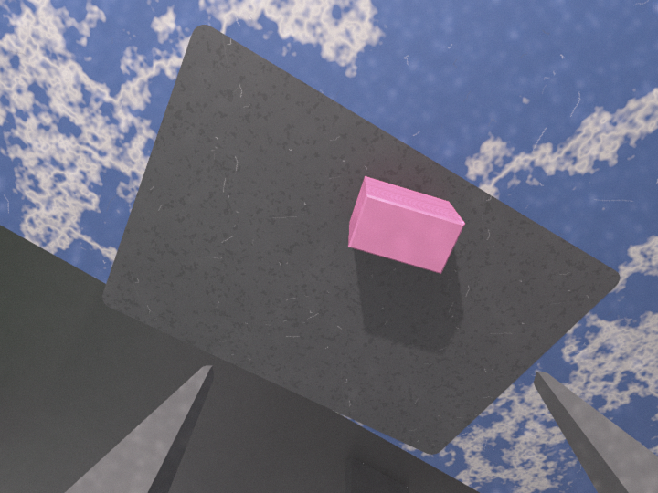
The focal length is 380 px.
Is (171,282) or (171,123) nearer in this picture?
(171,123)

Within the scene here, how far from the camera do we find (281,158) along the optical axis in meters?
0.248

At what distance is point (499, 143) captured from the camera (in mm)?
236

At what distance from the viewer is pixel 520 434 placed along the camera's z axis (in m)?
0.337

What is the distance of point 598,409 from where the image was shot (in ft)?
1.048

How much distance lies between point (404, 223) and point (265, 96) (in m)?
0.116

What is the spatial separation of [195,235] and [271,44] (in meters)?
0.139

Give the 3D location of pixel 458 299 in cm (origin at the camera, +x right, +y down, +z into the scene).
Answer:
(9.8, 4.0, 28.3)

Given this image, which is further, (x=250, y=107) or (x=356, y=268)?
(x=356, y=268)

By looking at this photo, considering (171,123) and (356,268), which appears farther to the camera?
(356,268)

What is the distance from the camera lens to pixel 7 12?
223mm

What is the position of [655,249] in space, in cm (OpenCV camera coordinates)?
(22.4, 0.2, 25.8)

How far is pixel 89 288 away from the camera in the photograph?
1321mm

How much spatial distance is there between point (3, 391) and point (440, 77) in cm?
208.3

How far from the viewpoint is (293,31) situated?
217 mm

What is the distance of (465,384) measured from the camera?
317 mm

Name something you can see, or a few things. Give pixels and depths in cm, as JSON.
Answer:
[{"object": "block", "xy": [404, 225], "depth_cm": 21.5}]

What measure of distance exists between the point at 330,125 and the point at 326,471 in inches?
69.44
